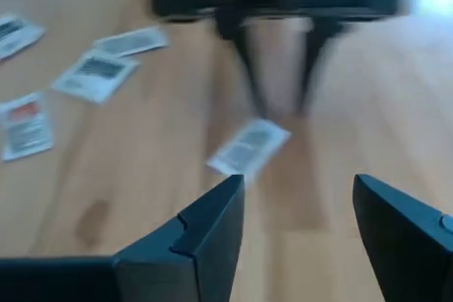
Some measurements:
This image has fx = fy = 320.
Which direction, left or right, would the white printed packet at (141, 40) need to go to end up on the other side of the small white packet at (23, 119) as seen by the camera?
left
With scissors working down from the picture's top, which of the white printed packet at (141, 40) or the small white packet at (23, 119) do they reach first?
the white printed packet
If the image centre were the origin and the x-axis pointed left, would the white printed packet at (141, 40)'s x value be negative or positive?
positive
